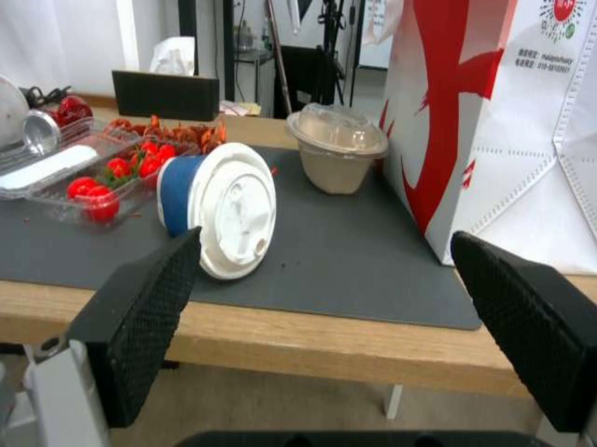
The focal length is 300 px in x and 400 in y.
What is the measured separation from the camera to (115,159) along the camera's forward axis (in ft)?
1.359

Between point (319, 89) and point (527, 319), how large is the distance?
2222 mm

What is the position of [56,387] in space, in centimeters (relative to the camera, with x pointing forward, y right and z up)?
(6.1, -4.9, -2.5)

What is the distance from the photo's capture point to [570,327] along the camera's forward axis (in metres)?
0.070

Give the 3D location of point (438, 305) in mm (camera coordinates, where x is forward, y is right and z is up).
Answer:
(271, 125, -53)

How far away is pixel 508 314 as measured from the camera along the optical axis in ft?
0.292

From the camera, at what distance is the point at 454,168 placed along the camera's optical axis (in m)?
0.299

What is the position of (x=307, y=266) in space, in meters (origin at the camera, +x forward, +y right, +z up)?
(0.307, 0.008, -0.030)

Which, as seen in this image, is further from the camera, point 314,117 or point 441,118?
point 314,117

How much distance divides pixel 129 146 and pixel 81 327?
0.450 meters

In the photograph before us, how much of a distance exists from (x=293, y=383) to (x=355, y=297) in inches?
39.95

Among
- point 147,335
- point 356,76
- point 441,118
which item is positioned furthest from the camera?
point 356,76

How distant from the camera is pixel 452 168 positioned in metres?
0.303

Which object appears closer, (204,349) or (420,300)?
(204,349)

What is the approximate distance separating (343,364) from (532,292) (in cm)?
17.0

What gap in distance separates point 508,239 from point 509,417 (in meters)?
1.193

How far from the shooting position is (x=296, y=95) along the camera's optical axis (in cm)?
286.6

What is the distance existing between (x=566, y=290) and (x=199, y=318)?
23.0 centimetres

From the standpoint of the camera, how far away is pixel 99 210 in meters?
0.332

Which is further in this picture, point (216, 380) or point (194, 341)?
point (216, 380)

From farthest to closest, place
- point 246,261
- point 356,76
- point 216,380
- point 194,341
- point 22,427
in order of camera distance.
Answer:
point 356,76
point 216,380
point 246,261
point 194,341
point 22,427

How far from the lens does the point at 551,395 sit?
7.6 cm

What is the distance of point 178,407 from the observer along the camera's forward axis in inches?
42.22
